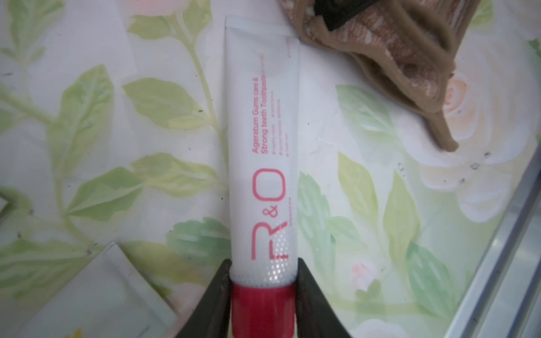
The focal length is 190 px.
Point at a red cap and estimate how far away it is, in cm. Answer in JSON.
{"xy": [262, 308], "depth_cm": 7.6}
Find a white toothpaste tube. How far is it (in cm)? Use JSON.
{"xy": [262, 46], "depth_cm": 11.3}
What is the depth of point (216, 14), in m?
0.119
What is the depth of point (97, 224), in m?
0.095
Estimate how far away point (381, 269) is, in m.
0.116
